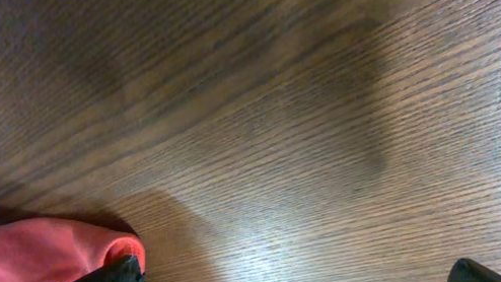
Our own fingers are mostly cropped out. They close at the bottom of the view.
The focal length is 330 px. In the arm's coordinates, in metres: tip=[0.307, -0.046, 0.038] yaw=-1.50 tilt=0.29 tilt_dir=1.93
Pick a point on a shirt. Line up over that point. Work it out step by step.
Shirt: at (34, 267)
Going straight down, the gripper lands at: (328, 181)
Gap right in the image ≈ -0.177 m
Gap up in the image ≈ -0.085 m
Image right, in the arm's axes = (cos(yaw), sin(yaw)) = (cos(-1.50), sin(-1.50)) = (0.071, -0.997)
Image up, in the arm's axes = (-sin(yaw), cos(yaw)) = (0.997, 0.071)
Move = gap right · image right + gap up · image up = -0.177 · (0.071, -0.997) + (-0.085) · (0.997, 0.071) = (-0.097, 0.170) m
Target = tip + move = (0.307, -0.046) + (-0.097, 0.170) = (0.210, 0.124) m
Length of the move = √((-0.097)² + 0.170²) = 0.196 m
Lined up to begin with (within 0.02 m)? 0.196 ≥ 0.02, so no
